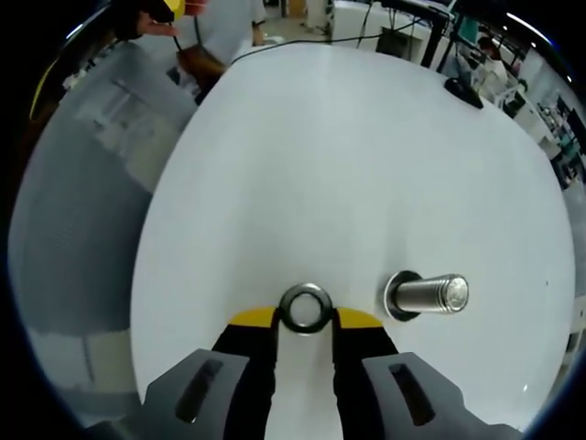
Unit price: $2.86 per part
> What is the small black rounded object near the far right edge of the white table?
It looks like a computer mouse.
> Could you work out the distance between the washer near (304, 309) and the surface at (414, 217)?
0.11 m
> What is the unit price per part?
The unit price is $2.86 per part.
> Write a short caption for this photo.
A gripper with yellow-marked fingertips holds a metal ring above a white table in a busy workspace.
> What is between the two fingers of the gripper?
A round metal ring is between the two fingers.
